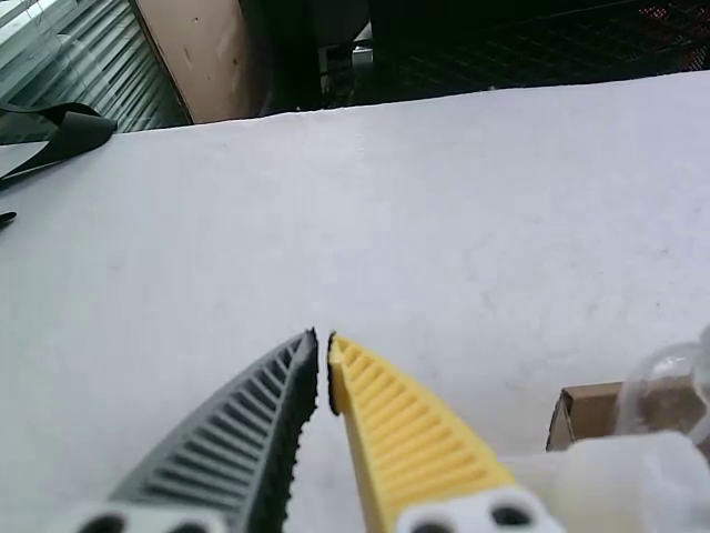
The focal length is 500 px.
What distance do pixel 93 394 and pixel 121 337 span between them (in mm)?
39

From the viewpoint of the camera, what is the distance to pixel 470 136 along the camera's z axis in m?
0.372

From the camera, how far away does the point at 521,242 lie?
11.44 inches

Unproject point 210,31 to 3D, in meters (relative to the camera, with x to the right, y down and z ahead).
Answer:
(-0.324, -0.543, 1.149)

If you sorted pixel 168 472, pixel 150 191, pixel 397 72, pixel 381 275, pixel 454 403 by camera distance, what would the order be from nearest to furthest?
pixel 168 472 → pixel 454 403 → pixel 381 275 → pixel 150 191 → pixel 397 72

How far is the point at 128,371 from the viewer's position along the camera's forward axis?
287 millimetres

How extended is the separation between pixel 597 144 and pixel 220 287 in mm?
265

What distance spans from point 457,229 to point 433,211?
0.024 metres

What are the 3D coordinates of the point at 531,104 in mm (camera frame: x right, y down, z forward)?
(136, -125, 381)

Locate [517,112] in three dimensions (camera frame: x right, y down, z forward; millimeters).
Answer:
(124, -118, 378)

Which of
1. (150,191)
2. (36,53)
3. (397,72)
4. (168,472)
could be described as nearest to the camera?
(168,472)

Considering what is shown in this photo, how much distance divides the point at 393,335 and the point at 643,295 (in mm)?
126

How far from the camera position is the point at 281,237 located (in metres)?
0.340

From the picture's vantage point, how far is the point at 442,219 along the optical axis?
318mm

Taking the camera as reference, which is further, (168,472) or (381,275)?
(381,275)

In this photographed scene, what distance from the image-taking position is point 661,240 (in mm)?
270

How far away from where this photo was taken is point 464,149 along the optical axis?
0.362m

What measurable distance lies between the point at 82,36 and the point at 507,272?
3.326 ft

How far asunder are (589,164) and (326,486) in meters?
0.252

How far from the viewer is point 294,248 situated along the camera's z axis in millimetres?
330

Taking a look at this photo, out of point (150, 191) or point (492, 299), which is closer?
point (492, 299)

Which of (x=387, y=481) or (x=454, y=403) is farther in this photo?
(x=454, y=403)

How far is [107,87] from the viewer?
101.9 centimetres
